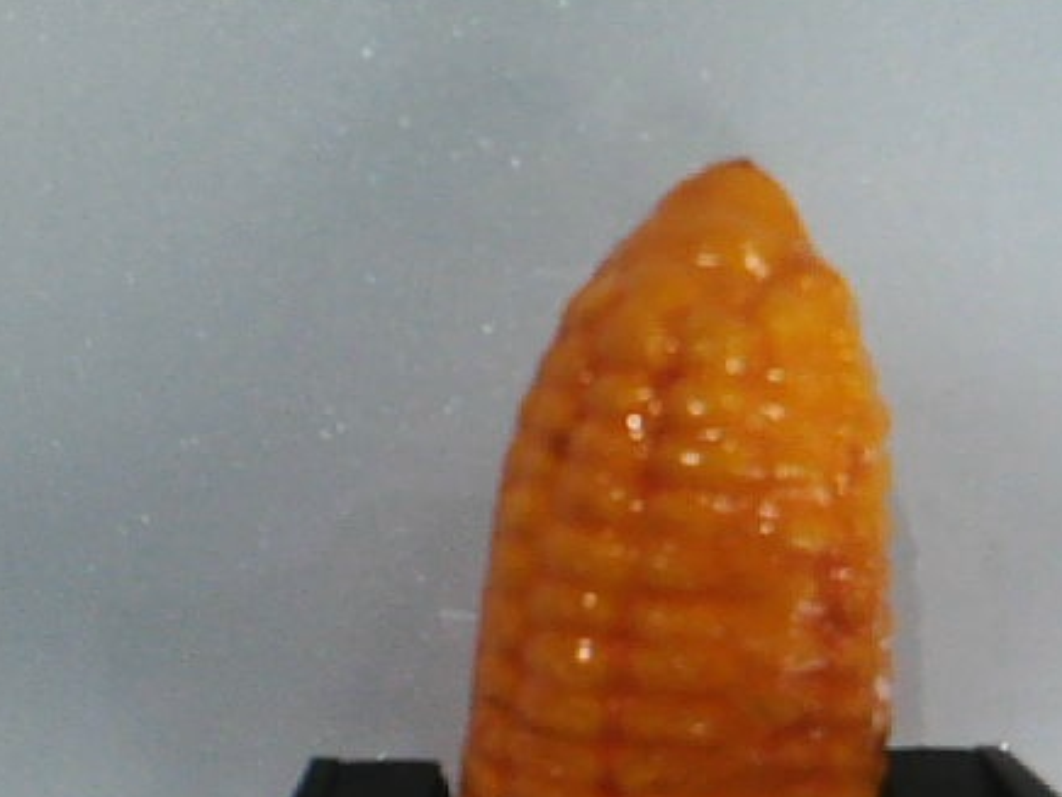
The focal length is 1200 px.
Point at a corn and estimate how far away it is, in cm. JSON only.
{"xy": [678, 720], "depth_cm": 9.7}
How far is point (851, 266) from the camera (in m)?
0.14
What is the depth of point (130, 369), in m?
0.14
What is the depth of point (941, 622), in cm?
14.4
